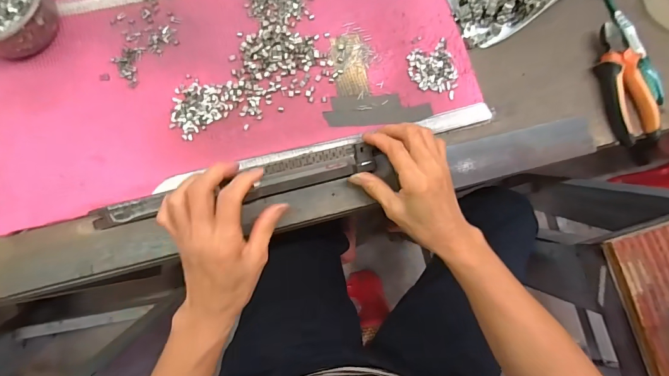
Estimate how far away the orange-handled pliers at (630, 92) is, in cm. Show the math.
Edge pixels: (609, 22), (650, 137)
Physical size across the view ≈ 15.4 cm
Size in the image = √((650 - 609)² + (137 - 22)²) = 122 px
Focal length ≈ 360 px
Depth = focal length · physical size / size in the image = 360 · 15.4 / 122 = 45.4 cm
